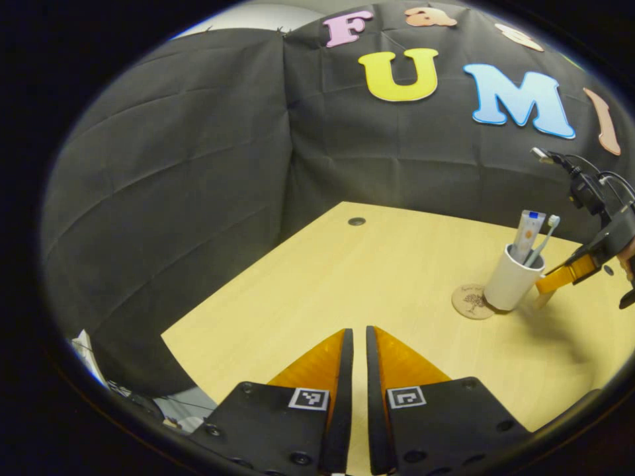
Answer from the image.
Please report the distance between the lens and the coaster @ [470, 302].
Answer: Approximately 28.4 centimeters
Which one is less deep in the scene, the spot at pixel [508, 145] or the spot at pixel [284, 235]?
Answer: The spot at pixel [508, 145]
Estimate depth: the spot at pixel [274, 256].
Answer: Approximately 55.4 centimeters
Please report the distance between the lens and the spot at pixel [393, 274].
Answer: Approximately 41.9 centimeters
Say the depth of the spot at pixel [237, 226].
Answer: Approximately 90.8 centimeters
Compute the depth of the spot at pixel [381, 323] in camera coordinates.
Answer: Approximately 30.8 centimeters
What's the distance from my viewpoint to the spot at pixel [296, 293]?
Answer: Approximately 41.1 centimeters
